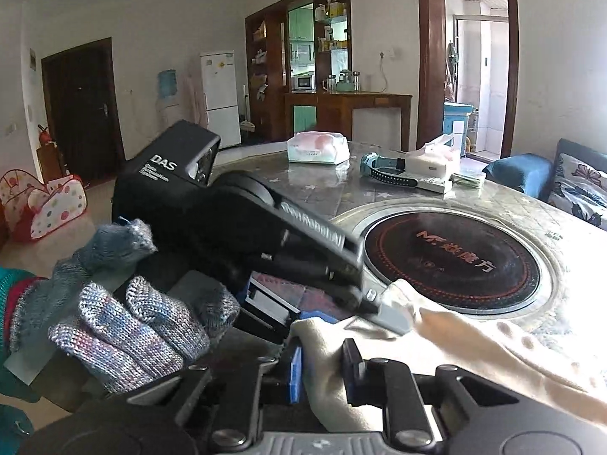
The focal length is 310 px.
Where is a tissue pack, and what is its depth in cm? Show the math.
Pixel: (317, 146)
Edge pixels: (287, 146), (349, 149)
Size in the image = √((349 - 287)² + (149 - 146)²) = 62 px
Actual size ≈ 14.0 cm
Distance = focal length · actual size / size in the image = 310 · 14.0 / 62 = 70.0 cm
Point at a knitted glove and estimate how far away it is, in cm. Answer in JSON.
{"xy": [139, 332], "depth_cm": 13.5}
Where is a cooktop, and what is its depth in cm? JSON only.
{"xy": [453, 260], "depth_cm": 34.2}
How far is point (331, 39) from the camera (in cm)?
281.6
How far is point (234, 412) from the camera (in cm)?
6.4
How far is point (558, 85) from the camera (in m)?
1.307
